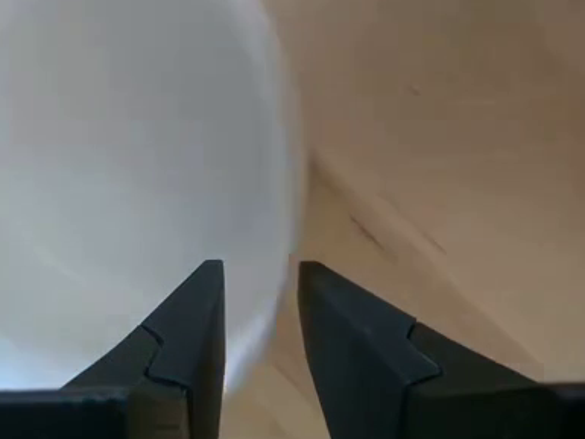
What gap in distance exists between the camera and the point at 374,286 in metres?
0.161

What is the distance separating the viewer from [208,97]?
0.149m

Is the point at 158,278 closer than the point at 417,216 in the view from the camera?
No

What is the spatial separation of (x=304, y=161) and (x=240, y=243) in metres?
0.034

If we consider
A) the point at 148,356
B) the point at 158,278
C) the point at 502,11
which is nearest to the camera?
the point at 148,356

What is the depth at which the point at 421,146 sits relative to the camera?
0.141 meters

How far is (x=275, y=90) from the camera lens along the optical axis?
0.465 ft

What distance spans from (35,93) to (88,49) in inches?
1.14

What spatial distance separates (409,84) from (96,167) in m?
0.107

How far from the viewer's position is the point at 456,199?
144mm

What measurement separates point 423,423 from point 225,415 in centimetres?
15.5

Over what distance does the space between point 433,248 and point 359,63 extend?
0.188 feet

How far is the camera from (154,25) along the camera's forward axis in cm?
14.5

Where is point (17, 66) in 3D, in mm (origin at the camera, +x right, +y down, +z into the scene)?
(-97, -54, 162)

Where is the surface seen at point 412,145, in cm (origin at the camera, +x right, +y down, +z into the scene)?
(3.3, -2.1, 14.2)

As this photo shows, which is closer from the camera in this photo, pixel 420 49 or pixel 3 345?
pixel 420 49

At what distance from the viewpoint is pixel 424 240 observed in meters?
0.151

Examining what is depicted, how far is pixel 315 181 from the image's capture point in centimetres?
15.4

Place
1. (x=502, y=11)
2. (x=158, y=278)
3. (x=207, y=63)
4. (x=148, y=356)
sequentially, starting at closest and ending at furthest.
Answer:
(x=148, y=356)
(x=502, y=11)
(x=207, y=63)
(x=158, y=278)

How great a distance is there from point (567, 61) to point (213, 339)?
106 mm

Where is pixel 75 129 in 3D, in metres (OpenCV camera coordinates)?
(-0.077, -0.032, 0.167)

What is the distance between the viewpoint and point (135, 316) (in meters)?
0.178
